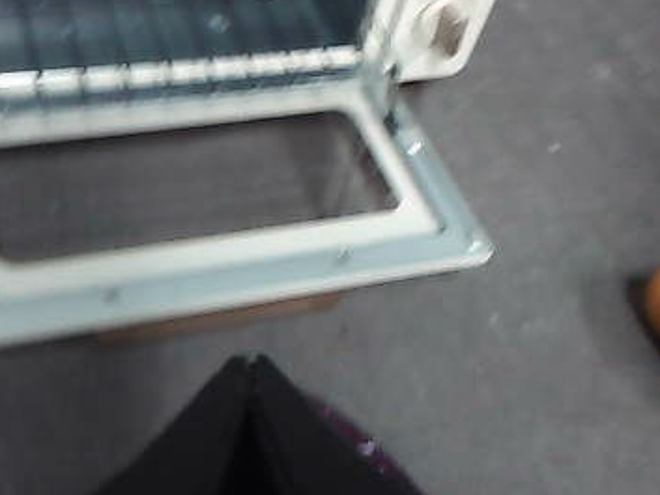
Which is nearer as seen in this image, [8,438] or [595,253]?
[8,438]

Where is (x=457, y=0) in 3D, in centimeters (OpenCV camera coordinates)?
(7.7, -15.1, 52.2)

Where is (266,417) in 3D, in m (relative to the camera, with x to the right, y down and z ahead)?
(-0.008, 0.022, 0.108)

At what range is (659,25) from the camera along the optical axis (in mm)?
718

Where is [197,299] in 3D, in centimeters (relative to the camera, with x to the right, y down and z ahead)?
(-6.6, 2.6, 41.7)

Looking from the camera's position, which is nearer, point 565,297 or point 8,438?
point 8,438

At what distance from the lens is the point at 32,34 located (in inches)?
19.37

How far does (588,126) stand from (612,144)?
0.071ft

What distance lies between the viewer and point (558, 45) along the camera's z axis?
0.676 metres

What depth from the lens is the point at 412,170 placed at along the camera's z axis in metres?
0.500

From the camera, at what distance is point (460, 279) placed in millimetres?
517

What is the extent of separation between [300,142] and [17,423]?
254 millimetres

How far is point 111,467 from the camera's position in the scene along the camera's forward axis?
404 mm

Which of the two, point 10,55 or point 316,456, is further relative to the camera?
point 10,55

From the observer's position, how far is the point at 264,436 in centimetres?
10.4

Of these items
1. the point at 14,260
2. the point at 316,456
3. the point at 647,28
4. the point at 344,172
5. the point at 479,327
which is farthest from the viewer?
the point at 647,28

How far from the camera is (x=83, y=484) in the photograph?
15.59 inches

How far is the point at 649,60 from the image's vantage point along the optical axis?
0.686 m

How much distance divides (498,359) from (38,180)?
0.287 m

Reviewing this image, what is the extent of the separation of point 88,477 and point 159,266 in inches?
4.19

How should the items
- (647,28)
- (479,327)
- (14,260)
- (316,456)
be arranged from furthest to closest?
(647,28)
(479,327)
(14,260)
(316,456)

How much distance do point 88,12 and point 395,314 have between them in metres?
0.271

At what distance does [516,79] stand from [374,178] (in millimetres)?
161
